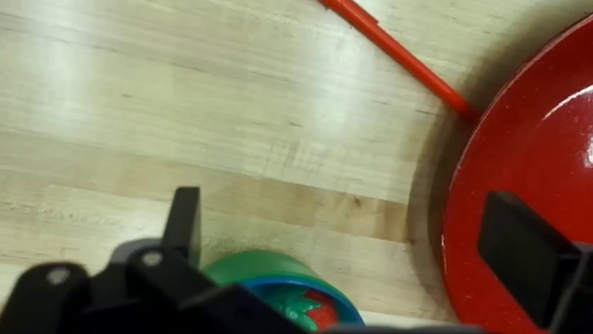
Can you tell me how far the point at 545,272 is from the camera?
134mm

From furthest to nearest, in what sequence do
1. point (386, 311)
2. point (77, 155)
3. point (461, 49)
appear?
point (386, 311) > point (461, 49) > point (77, 155)

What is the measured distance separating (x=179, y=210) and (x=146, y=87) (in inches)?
5.83

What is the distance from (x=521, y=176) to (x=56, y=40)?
11.09 inches

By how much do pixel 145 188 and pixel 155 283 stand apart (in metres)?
0.19

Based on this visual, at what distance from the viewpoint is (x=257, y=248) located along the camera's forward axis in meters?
0.31

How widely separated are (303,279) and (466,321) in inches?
5.05

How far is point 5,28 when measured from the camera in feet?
0.79

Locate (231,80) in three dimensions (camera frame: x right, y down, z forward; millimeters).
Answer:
(-35, -47, 276)

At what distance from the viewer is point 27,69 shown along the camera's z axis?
0.25 metres

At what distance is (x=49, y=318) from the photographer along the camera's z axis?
90 mm

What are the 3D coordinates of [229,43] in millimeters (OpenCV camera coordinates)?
(-36, -66, 269)

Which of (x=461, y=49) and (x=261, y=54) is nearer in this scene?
(x=261, y=54)

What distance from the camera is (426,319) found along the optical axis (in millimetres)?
360

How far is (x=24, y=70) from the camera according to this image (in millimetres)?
248

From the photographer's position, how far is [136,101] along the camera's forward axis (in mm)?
267

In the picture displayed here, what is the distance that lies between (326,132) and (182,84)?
3.41 inches

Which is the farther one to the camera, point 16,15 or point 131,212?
point 131,212

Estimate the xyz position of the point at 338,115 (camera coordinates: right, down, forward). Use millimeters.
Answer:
(24, -29, 296)

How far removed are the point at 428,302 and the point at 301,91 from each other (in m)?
0.17

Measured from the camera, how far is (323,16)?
276 mm

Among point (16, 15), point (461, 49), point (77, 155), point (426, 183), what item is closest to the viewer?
point (16, 15)
